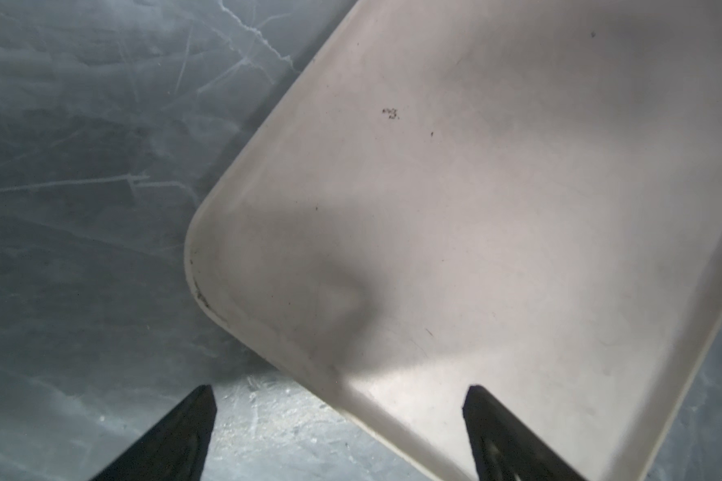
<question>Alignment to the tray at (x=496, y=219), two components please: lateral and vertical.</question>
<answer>84 millimetres right; 34 millimetres up</answer>
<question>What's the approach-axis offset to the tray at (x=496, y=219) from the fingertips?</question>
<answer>about 74 millimetres</answer>
